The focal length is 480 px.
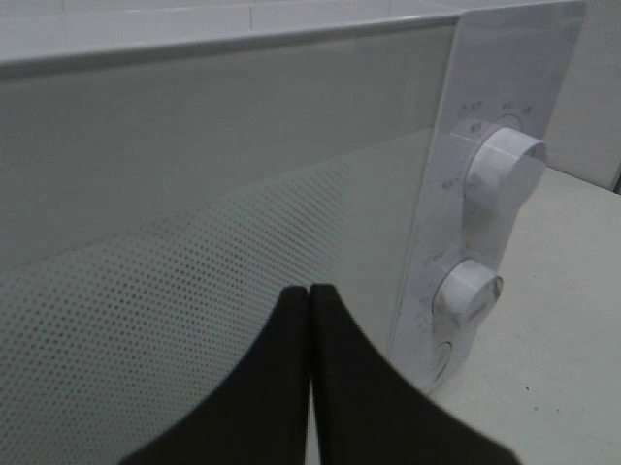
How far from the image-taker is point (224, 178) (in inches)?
4.83

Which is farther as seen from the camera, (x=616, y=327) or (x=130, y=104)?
(x=616, y=327)

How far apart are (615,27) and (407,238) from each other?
53.2 centimetres

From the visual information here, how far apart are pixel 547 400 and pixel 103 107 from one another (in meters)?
0.355

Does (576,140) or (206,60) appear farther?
(576,140)

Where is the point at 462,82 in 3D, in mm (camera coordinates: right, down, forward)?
(58, -48, 181)

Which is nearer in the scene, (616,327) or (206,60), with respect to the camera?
(206,60)

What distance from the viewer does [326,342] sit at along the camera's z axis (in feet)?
0.294

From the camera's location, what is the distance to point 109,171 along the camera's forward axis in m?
0.102

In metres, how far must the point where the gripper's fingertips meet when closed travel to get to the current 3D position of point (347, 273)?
0.064

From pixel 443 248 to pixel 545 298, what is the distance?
255 mm

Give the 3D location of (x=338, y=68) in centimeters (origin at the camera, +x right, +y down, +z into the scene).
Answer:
(0.8, -4.0, 13.4)

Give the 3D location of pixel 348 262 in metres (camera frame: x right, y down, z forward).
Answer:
(0.015, 0.019, 0.180)

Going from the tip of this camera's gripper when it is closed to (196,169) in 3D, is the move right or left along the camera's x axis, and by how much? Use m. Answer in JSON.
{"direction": "left", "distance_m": 0.027}

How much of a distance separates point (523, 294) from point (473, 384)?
12.9 cm

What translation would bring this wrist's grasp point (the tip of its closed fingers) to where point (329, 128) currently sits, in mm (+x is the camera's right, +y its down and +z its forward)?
(6, -56, 21)

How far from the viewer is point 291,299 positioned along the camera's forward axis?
0.354 ft

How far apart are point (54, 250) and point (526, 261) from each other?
472 mm

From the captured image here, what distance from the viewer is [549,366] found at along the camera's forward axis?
366mm

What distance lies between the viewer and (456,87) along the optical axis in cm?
18.0

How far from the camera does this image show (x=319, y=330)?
9.5 centimetres

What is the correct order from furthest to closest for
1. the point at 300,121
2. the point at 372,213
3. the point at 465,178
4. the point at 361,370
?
the point at 465,178 → the point at 372,213 → the point at 300,121 → the point at 361,370

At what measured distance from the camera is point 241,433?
63mm

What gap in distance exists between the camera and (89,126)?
96 mm

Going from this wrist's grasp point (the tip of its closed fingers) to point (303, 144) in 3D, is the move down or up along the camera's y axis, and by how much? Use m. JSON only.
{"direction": "up", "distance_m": 0.051}

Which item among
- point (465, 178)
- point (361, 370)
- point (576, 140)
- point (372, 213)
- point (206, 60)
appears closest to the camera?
point (361, 370)

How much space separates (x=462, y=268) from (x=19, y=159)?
215 millimetres
